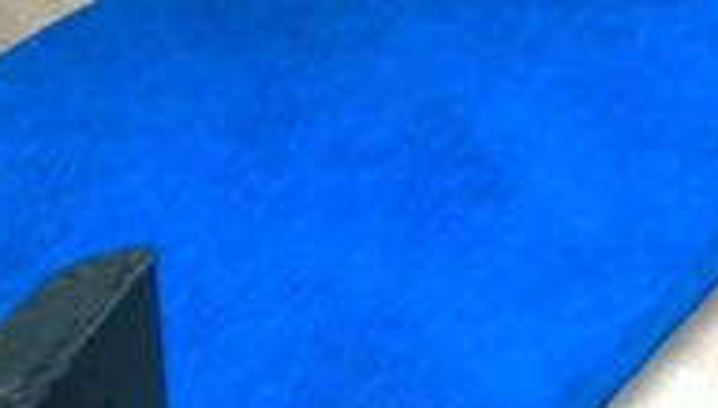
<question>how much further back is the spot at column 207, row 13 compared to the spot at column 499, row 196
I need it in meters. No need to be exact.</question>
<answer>The camera's distance to the spot at column 207, row 13 is greater than its distance to the spot at column 499, row 196 by 0.05 metres.</answer>
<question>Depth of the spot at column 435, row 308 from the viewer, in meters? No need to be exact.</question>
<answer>From the look of it, the spot at column 435, row 308 is 0.15 metres from the camera.</answer>
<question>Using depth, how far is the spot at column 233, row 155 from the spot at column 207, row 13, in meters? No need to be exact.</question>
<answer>The 3D distance between the spot at column 233, row 155 and the spot at column 207, row 13 comes to 0.05 metres.</answer>
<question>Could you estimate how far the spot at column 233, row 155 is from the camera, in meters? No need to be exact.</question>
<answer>The camera depth at the spot at column 233, row 155 is 0.18 metres.</answer>
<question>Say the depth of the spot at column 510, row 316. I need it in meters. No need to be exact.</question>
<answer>The distance from the camera to the spot at column 510, row 316 is 0.15 metres.</answer>
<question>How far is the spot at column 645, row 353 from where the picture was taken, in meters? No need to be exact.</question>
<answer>The spot at column 645, row 353 lies at roughly 0.14 metres from the camera.</answer>
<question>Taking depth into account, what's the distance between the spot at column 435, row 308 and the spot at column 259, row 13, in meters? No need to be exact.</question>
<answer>Measured in 3D, the distance from the spot at column 435, row 308 to the spot at column 259, row 13 is 0.10 metres.</answer>
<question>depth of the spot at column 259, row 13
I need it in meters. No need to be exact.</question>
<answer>The spot at column 259, row 13 lies at roughly 0.21 metres from the camera.</answer>
